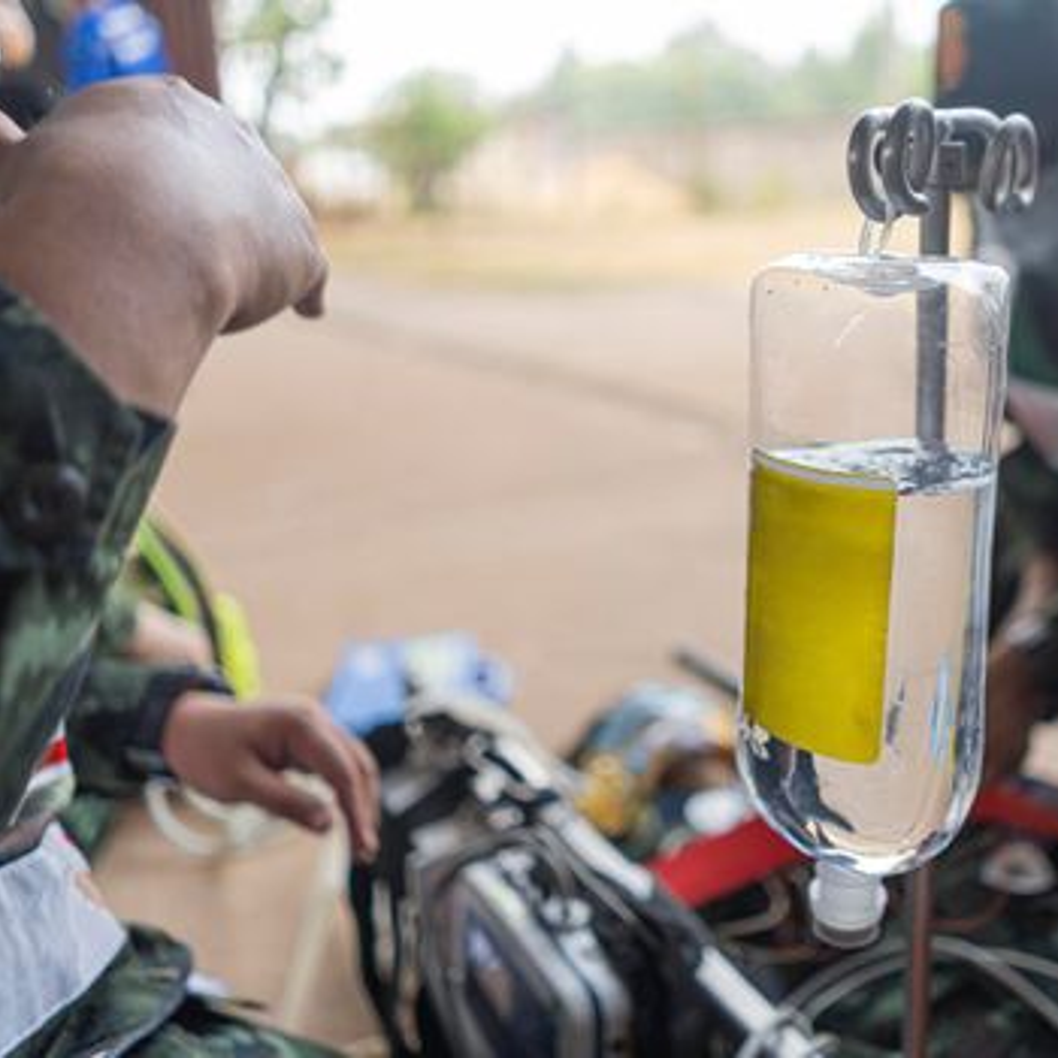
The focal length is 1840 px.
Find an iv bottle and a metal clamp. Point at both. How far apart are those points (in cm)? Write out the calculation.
Iv bottle: at (872, 563), depth ≈ 62.1 cm
Metal clamp: at (938, 158), depth ≈ 64.5 cm
Gap across the image ≈ 14.4 cm
Depth gap = 64.5 - 62.1 = 2.4 cm
Total distance = √(gap across the image² + depth gap²) = √(14.4² + 2.4²) = 14.6 cm
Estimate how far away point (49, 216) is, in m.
0.569
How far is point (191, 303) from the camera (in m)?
0.576
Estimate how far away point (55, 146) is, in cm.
57.9
